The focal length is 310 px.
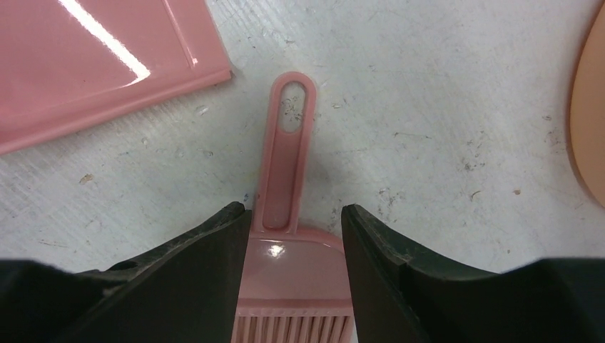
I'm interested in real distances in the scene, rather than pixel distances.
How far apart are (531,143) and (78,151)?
238mm

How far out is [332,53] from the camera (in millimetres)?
144

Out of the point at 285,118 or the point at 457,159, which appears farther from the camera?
the point at 457,159

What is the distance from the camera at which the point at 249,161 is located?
15.4 cm

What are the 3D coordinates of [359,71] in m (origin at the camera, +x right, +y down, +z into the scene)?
(0.029, -0.048, 0.148)

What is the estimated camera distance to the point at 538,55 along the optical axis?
160 mm

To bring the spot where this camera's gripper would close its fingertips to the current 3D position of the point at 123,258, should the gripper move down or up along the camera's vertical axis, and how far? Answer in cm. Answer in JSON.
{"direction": "down", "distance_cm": 2.7}

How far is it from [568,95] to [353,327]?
184 millimetres

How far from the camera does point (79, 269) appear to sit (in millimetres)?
158

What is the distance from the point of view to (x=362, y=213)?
0.12 m

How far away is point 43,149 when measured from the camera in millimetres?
137

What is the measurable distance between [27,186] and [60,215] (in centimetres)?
1.9

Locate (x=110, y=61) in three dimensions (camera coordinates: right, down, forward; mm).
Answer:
(-80, -46, 129)

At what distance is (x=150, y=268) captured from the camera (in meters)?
0.07

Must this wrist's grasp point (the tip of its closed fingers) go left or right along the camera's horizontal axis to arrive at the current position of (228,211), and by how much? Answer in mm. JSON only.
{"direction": "left", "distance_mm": 25}

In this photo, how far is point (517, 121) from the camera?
0.17 metres

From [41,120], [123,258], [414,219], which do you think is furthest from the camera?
[414,219]

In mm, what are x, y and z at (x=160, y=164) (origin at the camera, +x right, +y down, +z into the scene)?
(-67, -3, 148)

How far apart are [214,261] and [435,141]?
0.431 ft

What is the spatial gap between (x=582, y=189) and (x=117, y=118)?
268 millimetres

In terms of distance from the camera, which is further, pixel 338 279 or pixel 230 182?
pixel 338 279

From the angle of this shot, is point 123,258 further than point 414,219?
No

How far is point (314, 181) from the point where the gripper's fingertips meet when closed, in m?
0.02

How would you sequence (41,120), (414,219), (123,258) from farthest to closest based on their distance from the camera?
(414,219) → (123,258) → (41,120)

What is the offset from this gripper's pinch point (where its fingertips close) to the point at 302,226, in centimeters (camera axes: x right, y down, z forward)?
(0.4, 1.2, 2.1)

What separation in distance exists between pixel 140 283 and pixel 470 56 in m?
0.17

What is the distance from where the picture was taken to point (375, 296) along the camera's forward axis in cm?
8.4
